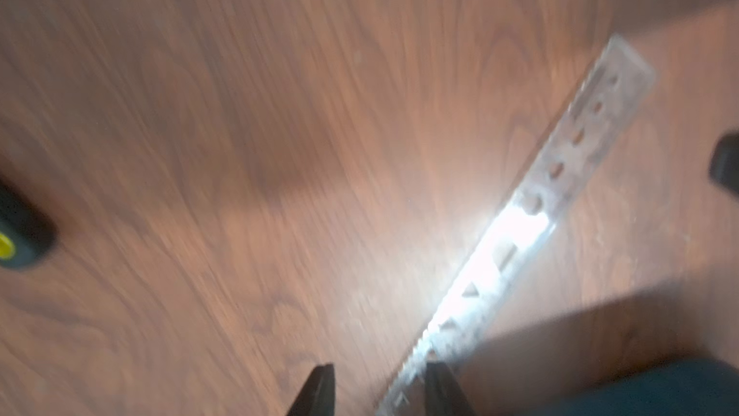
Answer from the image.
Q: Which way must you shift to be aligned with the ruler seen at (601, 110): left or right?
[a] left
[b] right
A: [b]
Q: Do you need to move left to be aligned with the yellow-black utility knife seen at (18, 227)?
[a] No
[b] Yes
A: [b]
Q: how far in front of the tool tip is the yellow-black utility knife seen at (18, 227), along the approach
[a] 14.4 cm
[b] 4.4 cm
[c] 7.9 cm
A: [b]
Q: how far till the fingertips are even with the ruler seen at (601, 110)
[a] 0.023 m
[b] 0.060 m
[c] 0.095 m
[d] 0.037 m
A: [c]
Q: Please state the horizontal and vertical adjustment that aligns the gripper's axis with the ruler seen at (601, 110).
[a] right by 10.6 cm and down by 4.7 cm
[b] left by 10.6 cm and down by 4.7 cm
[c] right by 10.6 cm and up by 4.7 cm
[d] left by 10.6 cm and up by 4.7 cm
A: [c]
